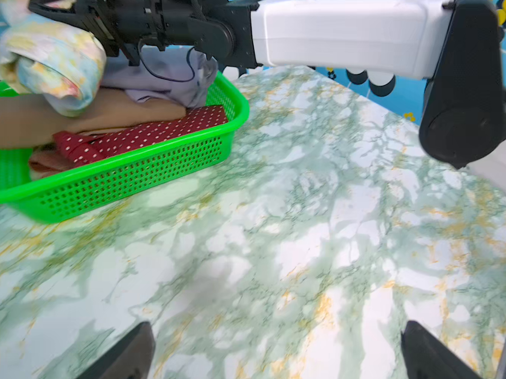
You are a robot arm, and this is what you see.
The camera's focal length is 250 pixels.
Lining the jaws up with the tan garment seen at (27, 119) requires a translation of 320 millimetres to the left and 17 millimetres up.
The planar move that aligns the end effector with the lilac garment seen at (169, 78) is 167 millimetres to the left and 57 millimetres up.
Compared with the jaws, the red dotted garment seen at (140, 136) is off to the left.
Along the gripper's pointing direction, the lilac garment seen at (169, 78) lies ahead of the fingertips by 380 millimetres.
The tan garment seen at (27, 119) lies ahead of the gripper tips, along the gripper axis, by 272 millimetres.
